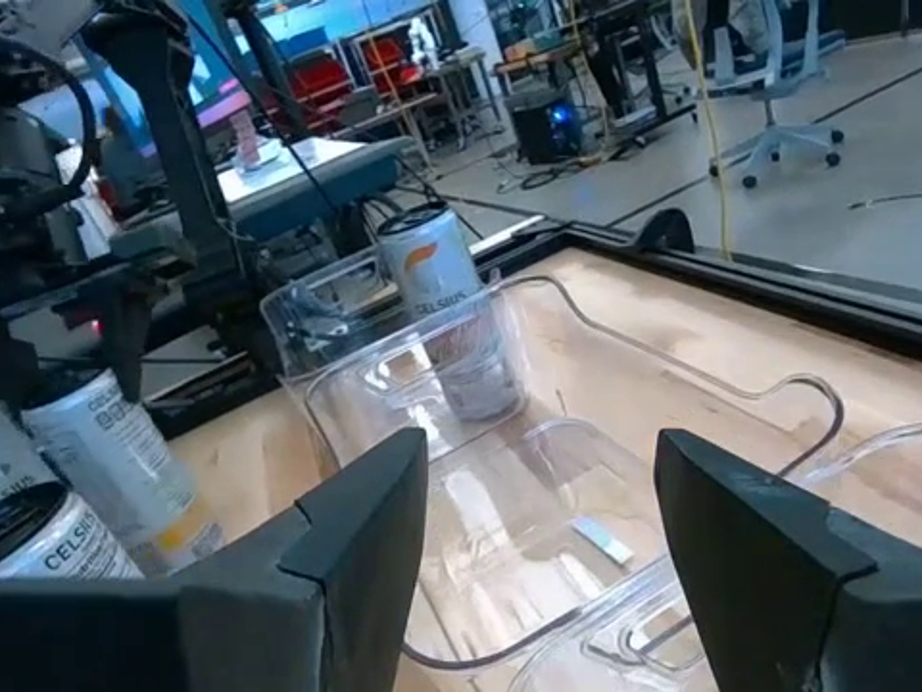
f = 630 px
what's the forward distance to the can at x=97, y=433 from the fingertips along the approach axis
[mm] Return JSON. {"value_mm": 236}
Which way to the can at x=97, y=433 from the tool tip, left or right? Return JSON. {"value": "left"}
